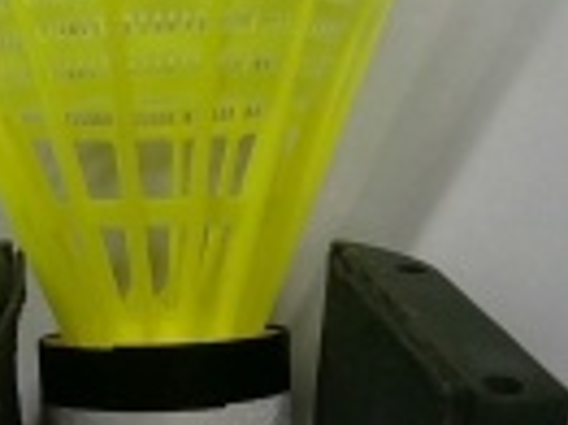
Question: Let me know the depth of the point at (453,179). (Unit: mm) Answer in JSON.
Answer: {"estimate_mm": 124}

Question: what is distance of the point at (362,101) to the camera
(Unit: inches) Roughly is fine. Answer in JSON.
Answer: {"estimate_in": 5}

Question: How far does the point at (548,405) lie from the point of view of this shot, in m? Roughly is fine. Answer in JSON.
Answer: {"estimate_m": 0.07}

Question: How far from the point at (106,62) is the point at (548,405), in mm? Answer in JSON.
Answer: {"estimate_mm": 43}

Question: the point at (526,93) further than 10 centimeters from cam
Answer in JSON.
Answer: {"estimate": true}

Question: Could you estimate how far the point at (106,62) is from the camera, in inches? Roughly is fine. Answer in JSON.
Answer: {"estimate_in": 3}

